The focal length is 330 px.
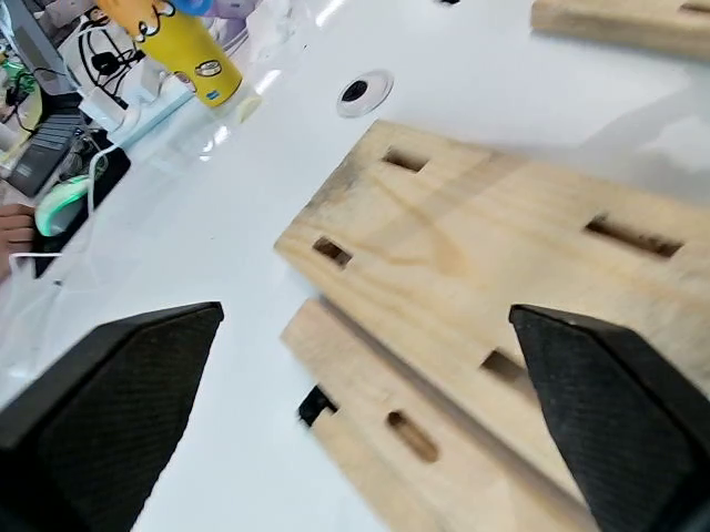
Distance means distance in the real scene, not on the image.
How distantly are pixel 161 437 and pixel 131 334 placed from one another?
2.3 centimetres

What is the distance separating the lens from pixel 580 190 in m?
0.162

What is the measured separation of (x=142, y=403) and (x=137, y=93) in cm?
59.9

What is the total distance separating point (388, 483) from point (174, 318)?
0.405ft

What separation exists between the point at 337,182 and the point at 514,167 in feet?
0.383

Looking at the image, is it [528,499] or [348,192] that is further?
[348,192]

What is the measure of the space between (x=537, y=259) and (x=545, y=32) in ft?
0.649

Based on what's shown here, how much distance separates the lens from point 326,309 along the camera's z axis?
8.40 inches

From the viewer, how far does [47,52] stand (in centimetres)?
72.3

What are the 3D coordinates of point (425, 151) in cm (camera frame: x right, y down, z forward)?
(4.1, -8.9, 21.7)

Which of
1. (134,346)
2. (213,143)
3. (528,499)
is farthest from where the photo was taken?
(213,143)

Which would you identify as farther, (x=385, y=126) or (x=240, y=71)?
(x=240, y=71)

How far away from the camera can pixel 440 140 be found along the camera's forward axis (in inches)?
8.44

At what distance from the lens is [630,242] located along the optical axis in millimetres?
147

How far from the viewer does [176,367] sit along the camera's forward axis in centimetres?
7.5

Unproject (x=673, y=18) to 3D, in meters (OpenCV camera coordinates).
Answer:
(0.175, -0.152, 0.181)

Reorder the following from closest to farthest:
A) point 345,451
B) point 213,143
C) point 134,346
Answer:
point 134,346 < point 345,451 < point 213,143

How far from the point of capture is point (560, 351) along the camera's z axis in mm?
73

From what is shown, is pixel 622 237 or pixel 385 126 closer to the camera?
pixel 622 237

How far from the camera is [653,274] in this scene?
13.6 centimetres

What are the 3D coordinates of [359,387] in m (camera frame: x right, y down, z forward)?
(-0.001, 0.052, 0.177)

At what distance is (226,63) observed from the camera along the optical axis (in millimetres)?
445

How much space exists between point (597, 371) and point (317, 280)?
6.67 inches
